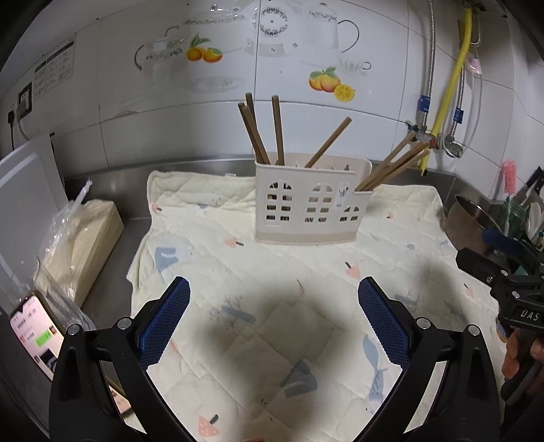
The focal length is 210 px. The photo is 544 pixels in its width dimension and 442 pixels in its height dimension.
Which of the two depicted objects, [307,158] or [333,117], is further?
[333,117]

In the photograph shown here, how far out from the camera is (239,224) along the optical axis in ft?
1.266

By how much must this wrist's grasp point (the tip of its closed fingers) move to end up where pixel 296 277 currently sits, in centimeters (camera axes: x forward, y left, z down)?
(17.1, -3.3, 5.1)

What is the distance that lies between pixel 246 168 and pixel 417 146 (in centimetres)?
29.6

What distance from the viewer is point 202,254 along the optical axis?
0.321m

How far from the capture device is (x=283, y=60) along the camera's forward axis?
0.295 m

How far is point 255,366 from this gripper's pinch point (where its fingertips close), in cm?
14.3

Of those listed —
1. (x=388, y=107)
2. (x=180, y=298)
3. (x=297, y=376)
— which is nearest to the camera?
(x=180, y=298)

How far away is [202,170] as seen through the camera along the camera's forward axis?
369mm

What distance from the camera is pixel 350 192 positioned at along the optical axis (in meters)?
0.308

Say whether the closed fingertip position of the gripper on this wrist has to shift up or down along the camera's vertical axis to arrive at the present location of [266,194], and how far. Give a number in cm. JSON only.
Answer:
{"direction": "up", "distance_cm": 7.1}

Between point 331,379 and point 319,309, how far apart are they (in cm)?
10.0

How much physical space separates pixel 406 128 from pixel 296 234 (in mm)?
378

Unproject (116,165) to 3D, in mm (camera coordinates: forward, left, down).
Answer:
(351, 342, -118)

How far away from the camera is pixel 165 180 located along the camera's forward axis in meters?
0.343

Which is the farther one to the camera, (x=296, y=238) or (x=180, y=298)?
(x=296, y=238)

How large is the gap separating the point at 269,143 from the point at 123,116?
309 mm

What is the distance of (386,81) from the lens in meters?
0.329

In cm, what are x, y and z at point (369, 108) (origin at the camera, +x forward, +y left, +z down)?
(36.7, -20.3, -23.7)

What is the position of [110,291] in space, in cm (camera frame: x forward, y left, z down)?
(24.7, 26.4, 11.6)

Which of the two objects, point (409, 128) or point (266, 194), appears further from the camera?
point (409, 128)

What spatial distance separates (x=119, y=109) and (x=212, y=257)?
347 millimetres

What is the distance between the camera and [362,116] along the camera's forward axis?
376 mm

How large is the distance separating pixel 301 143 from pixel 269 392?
0.414 m

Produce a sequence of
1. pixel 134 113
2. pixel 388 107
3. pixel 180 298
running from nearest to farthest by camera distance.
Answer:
1. pixel 180 298
2. pixel 134 113
3. pixel 388 107

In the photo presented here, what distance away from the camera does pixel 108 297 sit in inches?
9.35

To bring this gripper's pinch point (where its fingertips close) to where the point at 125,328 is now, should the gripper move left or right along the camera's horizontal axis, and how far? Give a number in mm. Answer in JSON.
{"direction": "left", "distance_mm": 58}
